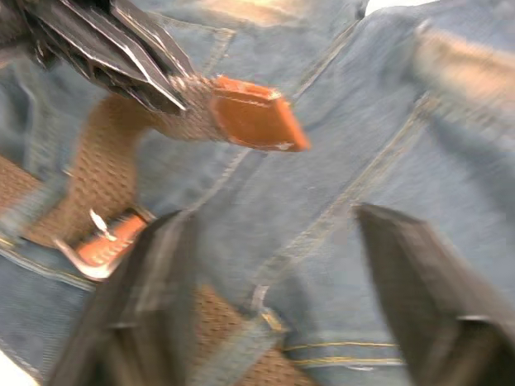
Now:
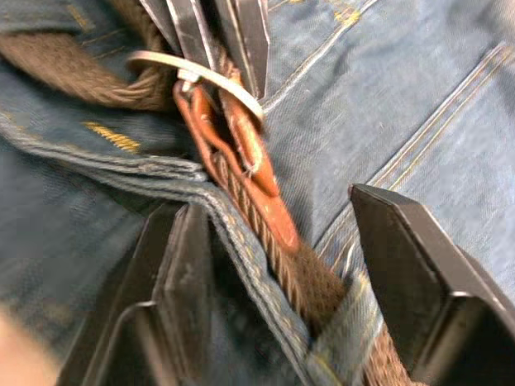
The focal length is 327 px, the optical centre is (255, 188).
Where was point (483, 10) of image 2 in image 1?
[404, 70]
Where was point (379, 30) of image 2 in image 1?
[312, 110]
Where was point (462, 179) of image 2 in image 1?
hidden
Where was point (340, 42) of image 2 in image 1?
hidden
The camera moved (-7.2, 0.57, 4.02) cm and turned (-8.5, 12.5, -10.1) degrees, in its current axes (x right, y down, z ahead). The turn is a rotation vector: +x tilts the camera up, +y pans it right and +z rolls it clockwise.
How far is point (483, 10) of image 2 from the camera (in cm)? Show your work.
Same point in image 1: (404, 70)
Lens distortion: small
Without the rotation = (404, 70) rotated by (8.5, -12.5, 10.1) degrees = (352, 46)
Shift in x = 352 − 483 = -131 px
Pixels from centre = 352 − 255 = 97 px
Depth = (focal length × move right − pixels from centre × move ahead) / shift = (327 × (-7.2) − 97 × 4.02) / (-131) = (-2354.4 − 389.94) / (-131) = -2744.34 / (-131) = 20.9 cm
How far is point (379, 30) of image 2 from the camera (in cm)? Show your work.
Same point in image 1: (312, 110)
Lens distortion: small
Without the rotation = (312, 110) rotated by (8.5, -12.5, 10.1) degrees = (259, 64)
Shift in x = 259 − 379 = -120 px
Pixels from centre = 259 − 255 = 4 px
Depth = (focal length × move right − pixels from centre × move ahead) / shift = (327 × (-7.2) − 4 × 4.02) / (-120) = (-2354.4 − 16.08) / (-120) = -2370.48 / (-120) = 19.8 cm
